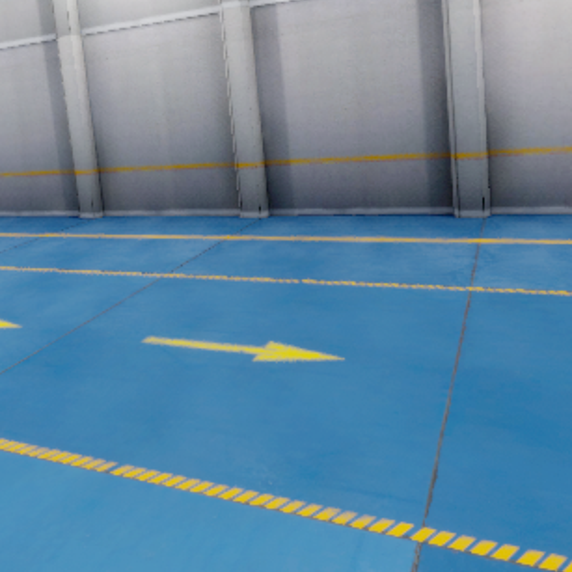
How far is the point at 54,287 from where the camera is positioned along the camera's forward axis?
822 centimetres

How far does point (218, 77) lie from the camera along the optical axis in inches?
434

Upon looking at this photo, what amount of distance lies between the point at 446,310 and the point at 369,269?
1652 millimetres

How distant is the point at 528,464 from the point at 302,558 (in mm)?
1545

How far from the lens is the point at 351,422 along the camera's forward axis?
4.62 metres

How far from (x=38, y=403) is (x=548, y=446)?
12.7ft

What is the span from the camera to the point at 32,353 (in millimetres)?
6168

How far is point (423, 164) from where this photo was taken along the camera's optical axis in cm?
1033

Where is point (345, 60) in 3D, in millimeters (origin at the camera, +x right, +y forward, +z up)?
(1066, 10131, 4025)

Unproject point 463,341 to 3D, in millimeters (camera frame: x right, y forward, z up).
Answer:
(1573, 5729, -438)

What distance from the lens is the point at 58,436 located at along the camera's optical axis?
467 centimetres

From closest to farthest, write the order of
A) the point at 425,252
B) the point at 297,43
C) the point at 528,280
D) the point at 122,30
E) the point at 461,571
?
the point at 461,571
the point at 528,280
the point at 425,252
the point at 297,43
the point at 122,30

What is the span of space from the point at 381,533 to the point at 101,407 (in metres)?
2.50

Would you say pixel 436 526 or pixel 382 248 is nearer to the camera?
pixel 436 526

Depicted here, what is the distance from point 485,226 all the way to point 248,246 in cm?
370

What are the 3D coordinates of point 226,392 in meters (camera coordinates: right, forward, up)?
(-0.51, 5.14, -0.82)

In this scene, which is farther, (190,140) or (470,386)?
(190,140)

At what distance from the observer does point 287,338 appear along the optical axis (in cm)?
607

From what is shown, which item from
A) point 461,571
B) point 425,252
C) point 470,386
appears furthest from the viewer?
point 425,252

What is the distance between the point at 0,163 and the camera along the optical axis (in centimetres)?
1363

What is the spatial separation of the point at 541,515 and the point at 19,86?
13128 mm

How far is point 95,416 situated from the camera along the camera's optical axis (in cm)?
492

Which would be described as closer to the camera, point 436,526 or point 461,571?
point 461,571
